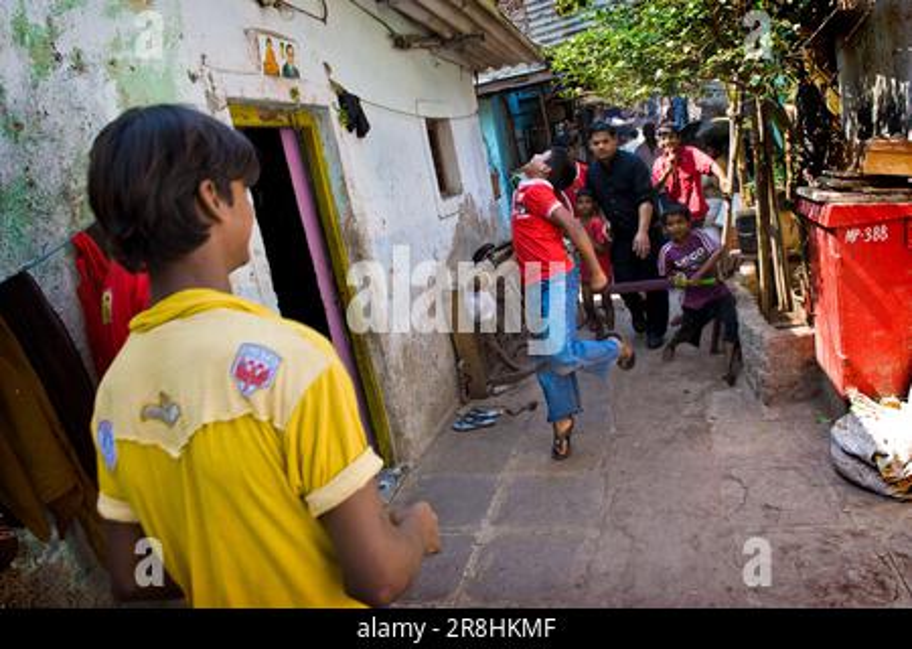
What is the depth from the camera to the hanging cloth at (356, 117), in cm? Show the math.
Opposite edges: (343, 89), (362, 138)
Physical size across the line of sight: about 34.4 cm
Size in the image = sqrt((362 - 343)^2 + (138 - 89)^2) = 53 px
Focal length: about 700 px
Depth = focal length * physical size / size in the image = 700 * 34.4 / 53 = 454.3 cm
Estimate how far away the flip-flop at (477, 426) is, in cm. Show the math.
Opposite edges: (452, 426), (496, 424)
Physical size across the line of sight: about 34.0 cm
Size in the image = sqrt((496 - 452)^2 + (426 - 424)^2) = 44 px
Depth = focal length * physical size / size in the image = 700 * 34.0 / 44 = 540.9 cm
